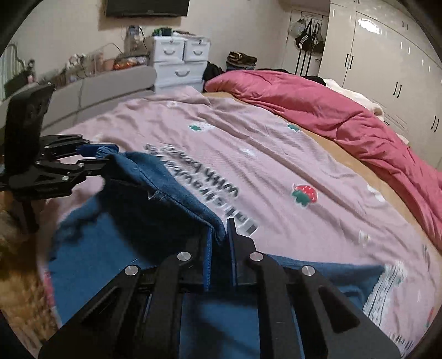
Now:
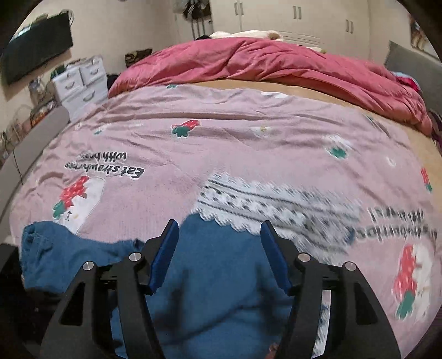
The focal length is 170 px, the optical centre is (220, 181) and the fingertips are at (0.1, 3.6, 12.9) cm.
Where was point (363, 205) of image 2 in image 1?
[388, 328]
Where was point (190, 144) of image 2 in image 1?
[307, 221]
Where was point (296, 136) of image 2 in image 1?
[381, 253]
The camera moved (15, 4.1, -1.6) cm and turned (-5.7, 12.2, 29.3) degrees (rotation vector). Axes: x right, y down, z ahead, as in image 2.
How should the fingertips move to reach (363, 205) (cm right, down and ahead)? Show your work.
Match in image 1: (388, 328)
Lens distortion: too large to triangulate
Depth by eye: about 17.6 cm
Right of the camera: about 20.7 cm
Down from the camera: about 3.3 cm
Offset = (right, down, depth) - fingertips = (20.7, 3.3, 17.6) - (0.1, 3.6, 12.9) = (20.6, -0.3, 4.7) cm
Between the fingers? no
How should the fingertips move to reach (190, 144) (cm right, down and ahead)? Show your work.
Match in image 1: (307, 221)
Lens distortion: too large to triangulate
Depth by eye: about 29.1 cm
Right of the camera: about -5.3 cm
Down from the camera: about -6.6 cm
Offset = (right, down, depth) - fingertips = (-5.3, -6.6, 29.1) - (0.1, 3.6, 12.9) = (-5.4, -10.2, 16.2) cm
Between the fingers? no
